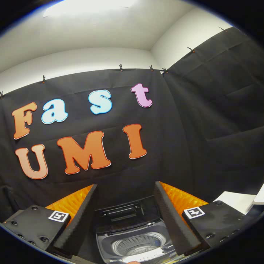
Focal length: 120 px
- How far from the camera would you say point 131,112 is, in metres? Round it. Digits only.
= 1.06
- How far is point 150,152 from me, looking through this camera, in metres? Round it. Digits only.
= 1.02
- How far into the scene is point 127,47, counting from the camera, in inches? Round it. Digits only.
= 72
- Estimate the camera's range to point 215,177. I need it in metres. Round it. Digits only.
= 0.81
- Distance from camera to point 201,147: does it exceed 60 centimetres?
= Yes
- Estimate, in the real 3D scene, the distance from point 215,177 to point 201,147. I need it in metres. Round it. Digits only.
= 0.38
